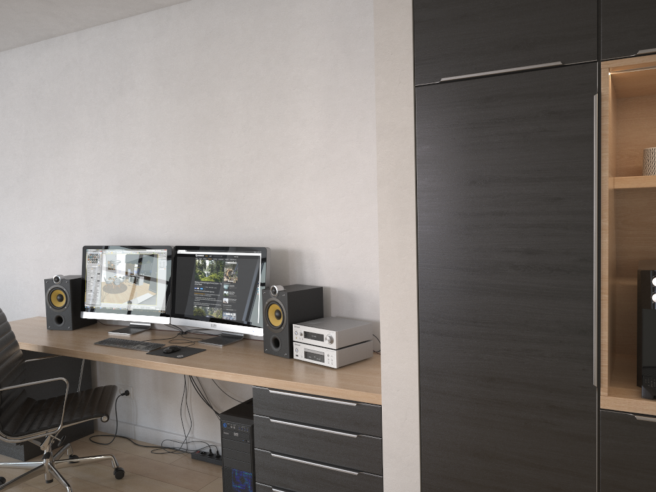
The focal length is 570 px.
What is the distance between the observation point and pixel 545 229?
1.86 meters

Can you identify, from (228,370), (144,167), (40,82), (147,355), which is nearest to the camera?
(228,370)

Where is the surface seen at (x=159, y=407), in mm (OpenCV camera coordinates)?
(-1071, 1027, 3620)

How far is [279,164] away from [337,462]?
1547 millimetres

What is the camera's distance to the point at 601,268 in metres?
1.79

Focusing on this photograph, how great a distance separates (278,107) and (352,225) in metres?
0.77

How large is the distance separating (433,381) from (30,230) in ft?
11.0

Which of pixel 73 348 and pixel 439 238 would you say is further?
pixel 73 348

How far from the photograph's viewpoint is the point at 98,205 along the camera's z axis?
3778 millimetres

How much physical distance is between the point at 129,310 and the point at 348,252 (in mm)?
1478

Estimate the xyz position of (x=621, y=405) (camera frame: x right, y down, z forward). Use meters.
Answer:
(0.92, 0.50, 1.78)

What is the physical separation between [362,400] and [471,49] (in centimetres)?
136

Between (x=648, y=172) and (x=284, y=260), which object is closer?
(x=648, y=172)

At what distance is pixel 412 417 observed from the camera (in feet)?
6.98

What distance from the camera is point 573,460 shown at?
1861 millimetres

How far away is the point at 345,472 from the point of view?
2272 mm

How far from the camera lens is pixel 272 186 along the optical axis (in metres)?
3.09

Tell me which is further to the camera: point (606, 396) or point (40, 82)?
point (40, 82)

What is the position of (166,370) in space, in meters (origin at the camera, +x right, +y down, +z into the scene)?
(-0.78, 0.60, 2.74)

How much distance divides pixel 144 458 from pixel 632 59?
3.24 meters

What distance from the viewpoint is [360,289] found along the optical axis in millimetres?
2870

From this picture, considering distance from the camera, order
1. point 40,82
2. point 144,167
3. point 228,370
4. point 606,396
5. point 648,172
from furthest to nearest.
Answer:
point 40,82, point 144,167, point 228,370, point 648,172, point 606,396

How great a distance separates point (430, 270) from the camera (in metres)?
2.06
